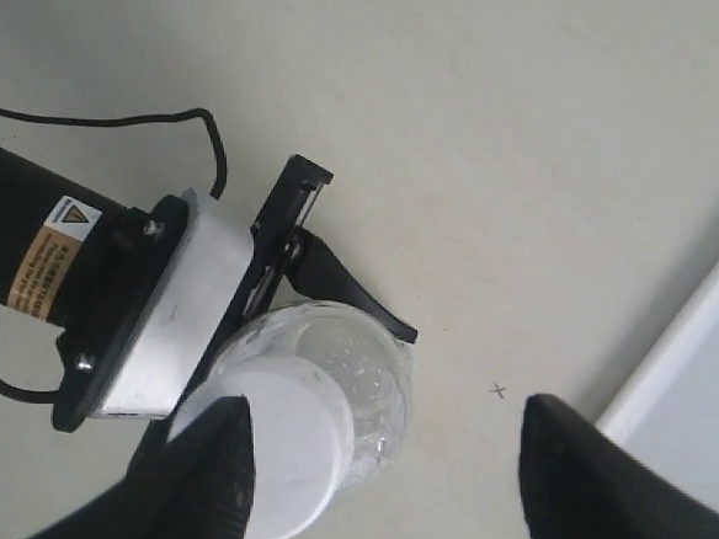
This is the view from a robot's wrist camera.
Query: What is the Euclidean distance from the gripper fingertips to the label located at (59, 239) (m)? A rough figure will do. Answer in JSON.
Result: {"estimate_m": 0.16}
